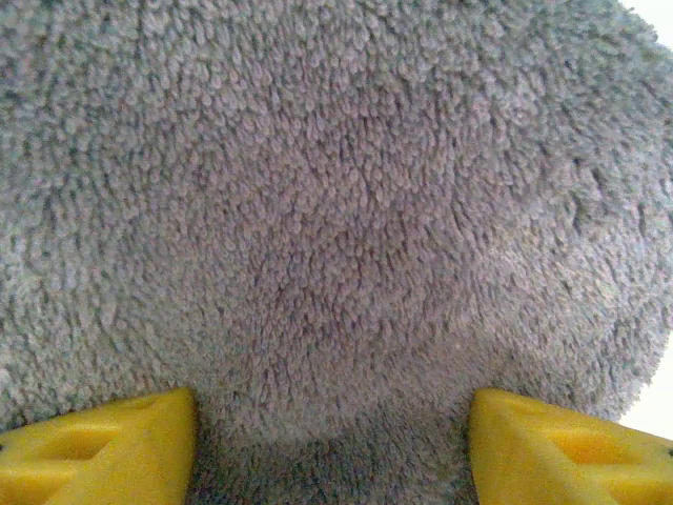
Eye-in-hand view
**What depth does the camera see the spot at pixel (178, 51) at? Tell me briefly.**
Estimated at 6.4 centimeters.

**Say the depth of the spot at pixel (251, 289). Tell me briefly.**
About 8.0 centimeters.

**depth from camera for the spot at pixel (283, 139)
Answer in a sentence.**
I'd say 7.1 centimeters.

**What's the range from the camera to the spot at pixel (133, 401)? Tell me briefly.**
Close to 8.0 centimeters.

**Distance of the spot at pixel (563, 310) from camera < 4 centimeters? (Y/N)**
N

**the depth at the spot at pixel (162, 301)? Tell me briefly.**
Around 7.6 centimeters.

